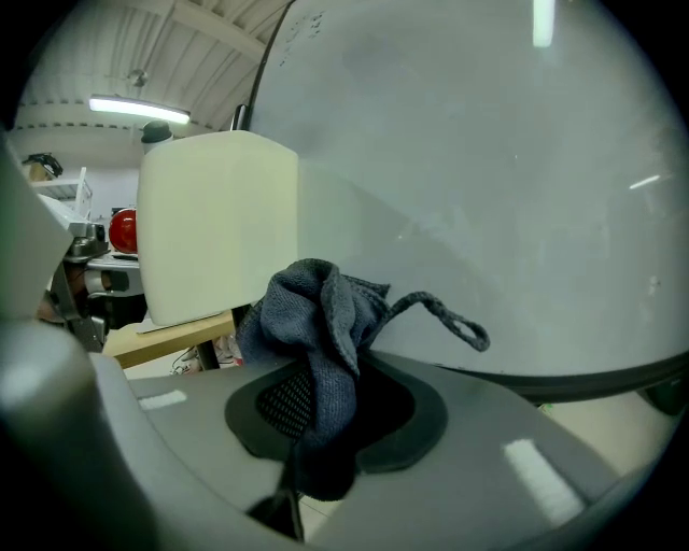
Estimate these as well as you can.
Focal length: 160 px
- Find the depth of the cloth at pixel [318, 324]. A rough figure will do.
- approx. 9 cm
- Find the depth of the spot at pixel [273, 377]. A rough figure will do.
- approx. 7 cm
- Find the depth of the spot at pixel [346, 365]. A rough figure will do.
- approx. 8 cm
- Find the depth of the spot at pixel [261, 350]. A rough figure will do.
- approx. 10 cm
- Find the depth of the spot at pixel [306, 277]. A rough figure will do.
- approx. 10 cm
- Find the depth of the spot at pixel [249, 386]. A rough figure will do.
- approx. 5 cm
